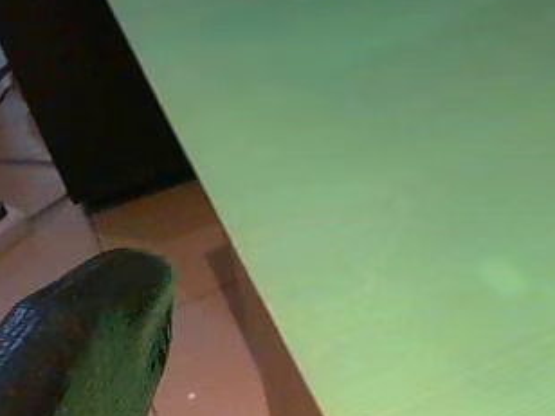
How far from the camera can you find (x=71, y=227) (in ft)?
3.726

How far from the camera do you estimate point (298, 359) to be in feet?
0.996

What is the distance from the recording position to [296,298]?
1.081 ft

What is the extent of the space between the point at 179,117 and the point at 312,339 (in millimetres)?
186

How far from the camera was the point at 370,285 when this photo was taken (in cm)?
33.1

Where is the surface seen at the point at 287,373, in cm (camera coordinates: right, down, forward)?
(0.5, 7.4, 31.8)

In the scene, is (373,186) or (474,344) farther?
(373,186)

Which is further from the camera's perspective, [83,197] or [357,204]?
[83,197]

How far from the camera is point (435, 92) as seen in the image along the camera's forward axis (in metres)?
0.440

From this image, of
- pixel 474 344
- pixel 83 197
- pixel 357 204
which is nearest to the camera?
pixel 474 344

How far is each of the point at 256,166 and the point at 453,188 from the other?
10.7 centimetres

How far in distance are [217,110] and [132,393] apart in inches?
14.39

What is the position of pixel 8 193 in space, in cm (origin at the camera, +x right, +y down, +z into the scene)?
(-42.9, -2.1, 121.3)

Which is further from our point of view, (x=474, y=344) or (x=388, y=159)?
(x=388, y=159)

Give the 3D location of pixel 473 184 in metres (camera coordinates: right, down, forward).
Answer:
(0.103, -0.012, 0.374)

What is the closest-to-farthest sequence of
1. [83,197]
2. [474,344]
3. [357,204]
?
1. [474,344]
2. [357,204]
3. [83,197]

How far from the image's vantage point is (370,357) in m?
0.301

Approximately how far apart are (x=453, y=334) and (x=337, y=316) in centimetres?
5.1

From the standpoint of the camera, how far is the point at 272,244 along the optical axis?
35.6 cm

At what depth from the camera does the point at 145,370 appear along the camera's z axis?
9.1cm

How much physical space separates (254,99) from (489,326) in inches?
8.42

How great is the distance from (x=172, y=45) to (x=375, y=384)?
30.3 centimetres

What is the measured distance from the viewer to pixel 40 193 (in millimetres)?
1201
